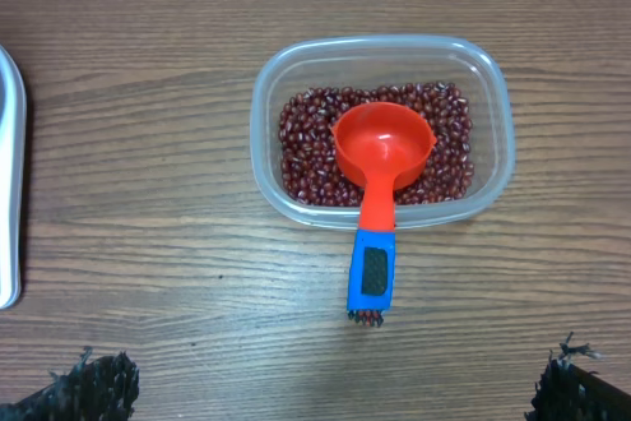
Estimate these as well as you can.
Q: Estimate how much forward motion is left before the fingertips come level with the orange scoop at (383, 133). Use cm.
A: 22cm
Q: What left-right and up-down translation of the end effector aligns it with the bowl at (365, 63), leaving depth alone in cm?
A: Right: 1cm, then up: 6cm
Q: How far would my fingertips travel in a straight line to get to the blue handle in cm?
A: 12cm
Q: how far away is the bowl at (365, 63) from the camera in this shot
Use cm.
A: 27cm
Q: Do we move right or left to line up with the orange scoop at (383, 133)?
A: Right
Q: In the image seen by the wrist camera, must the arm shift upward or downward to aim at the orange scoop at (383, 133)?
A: Up
